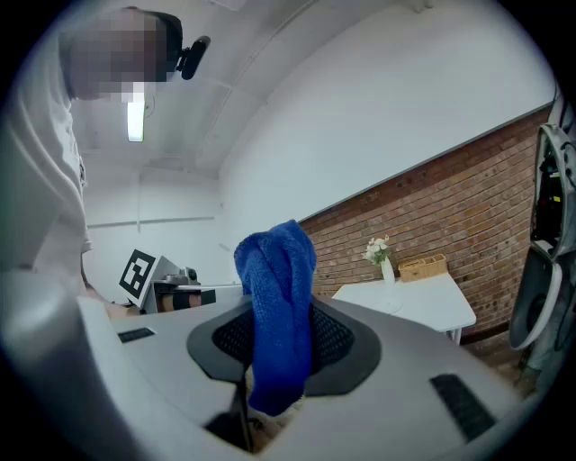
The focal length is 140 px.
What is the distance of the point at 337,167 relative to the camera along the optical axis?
0.941 meters

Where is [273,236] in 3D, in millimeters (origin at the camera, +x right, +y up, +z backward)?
(-10, -6, -100)

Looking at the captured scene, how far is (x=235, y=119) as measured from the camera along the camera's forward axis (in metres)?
1.548

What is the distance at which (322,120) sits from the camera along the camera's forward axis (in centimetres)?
95.9

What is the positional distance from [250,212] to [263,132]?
1.007 metres

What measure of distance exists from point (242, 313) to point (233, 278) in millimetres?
2337

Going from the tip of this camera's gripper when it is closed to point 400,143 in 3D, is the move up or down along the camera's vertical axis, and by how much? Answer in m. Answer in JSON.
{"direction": "up", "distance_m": 0.581}

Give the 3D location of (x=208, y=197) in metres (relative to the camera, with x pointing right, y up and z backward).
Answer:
(-1.427, 0.558, -2.265)

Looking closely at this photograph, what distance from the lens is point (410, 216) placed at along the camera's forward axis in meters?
0.744

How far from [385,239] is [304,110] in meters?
1.311

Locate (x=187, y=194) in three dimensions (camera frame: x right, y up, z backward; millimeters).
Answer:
(-1698, 587, -2014)

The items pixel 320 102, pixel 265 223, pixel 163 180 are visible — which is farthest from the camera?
pixel 163 180

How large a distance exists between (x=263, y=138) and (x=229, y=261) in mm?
1910

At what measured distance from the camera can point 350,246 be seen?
1.064m

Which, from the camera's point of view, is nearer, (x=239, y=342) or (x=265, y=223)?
(x=239, y=342)

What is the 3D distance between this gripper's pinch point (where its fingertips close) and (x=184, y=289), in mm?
111

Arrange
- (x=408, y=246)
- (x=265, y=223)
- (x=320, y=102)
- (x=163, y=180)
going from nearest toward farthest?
(x=408, y=246)
(x=320, y=102)
(x=265, y=223)
(x=163, y=180)

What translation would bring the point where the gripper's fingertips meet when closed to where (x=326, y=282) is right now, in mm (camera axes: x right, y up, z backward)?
(383, -464, -1131)

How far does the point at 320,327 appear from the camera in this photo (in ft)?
0.254

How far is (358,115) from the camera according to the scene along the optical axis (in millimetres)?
766

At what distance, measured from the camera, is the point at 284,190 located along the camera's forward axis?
4.288 feet

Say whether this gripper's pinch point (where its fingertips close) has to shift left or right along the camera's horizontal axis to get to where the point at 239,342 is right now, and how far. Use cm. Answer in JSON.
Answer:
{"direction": "left", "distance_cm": 2.2}

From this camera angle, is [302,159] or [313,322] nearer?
[313,322]

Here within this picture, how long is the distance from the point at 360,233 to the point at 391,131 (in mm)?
767

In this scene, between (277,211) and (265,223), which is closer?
(277,211)

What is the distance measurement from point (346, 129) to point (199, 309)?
3.979ft

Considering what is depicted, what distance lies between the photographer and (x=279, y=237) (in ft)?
0.328
